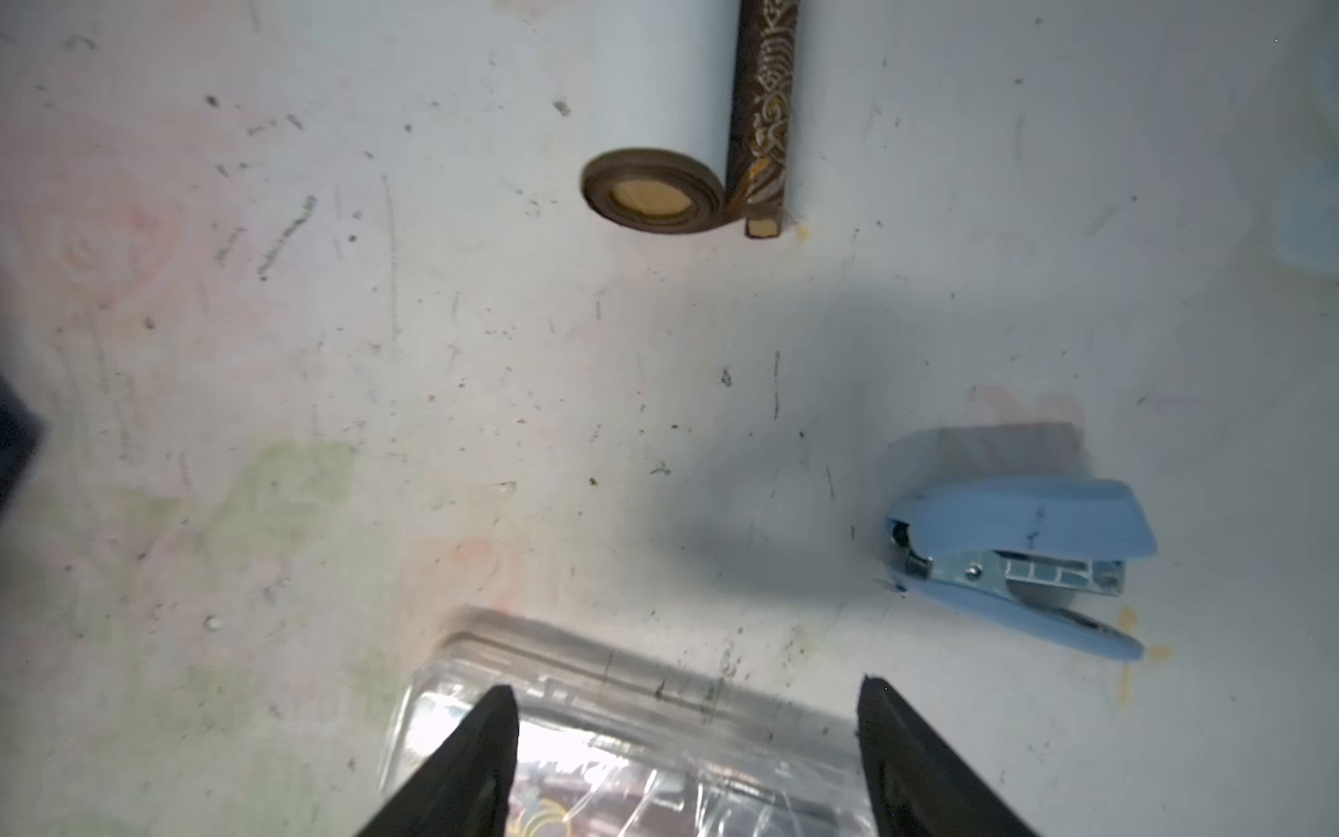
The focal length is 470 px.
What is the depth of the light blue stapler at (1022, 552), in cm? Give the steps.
Actual size ≈ 3.8 cm
Endpoints: (1005, 626), (1041, 473)
Apparent size = √((1041 - 1005)² + (626 - 473)²) = 157 px
Depth = focal length × actual size / apparent size = 470 × 3.8 / 157 = 11.4 cm
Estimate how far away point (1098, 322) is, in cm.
14.0
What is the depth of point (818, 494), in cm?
14.1
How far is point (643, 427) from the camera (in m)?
0.14
